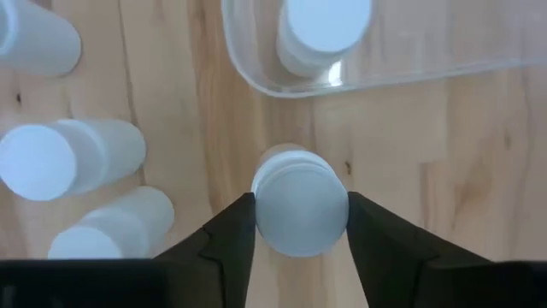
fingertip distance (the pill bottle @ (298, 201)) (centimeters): 0.7
